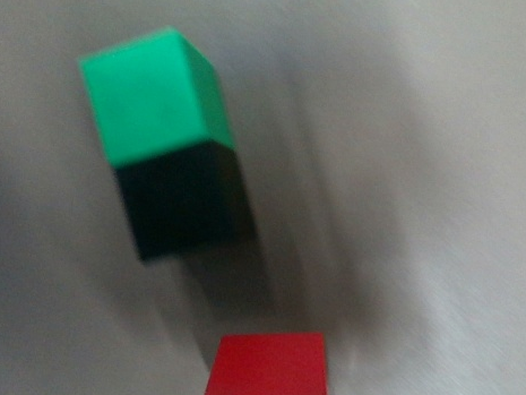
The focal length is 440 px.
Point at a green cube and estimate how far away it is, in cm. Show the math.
Pixel: (154, 89)
Edge pixels: (140, 39), (171, 150)
Apparent size = √((171 − 140)² + (150 − 39)²) = 115 px
Actual size ≈ 3.3 cm
Depth = focal length × actual size ÷ apparent size = 440 × 3.3 ÷ 115 = 12.6 cm
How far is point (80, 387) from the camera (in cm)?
19.4
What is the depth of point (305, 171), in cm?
17.1
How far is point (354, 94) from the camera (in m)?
0.166
